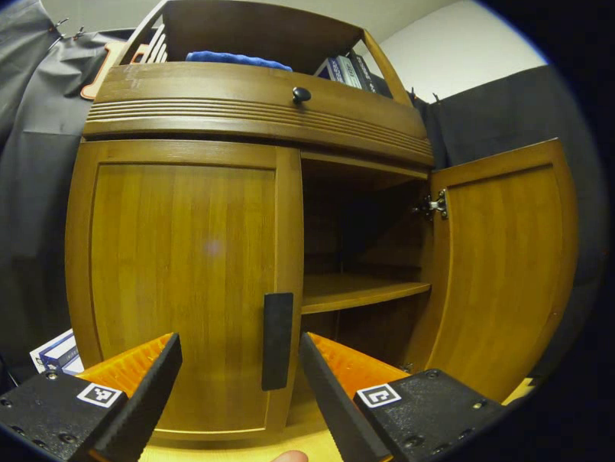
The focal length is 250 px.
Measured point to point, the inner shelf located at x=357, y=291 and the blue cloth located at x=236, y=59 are 42 cm apart.
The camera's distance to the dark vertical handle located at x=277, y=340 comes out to 23 cm.
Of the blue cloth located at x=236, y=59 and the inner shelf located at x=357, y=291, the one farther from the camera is the inner shelf.
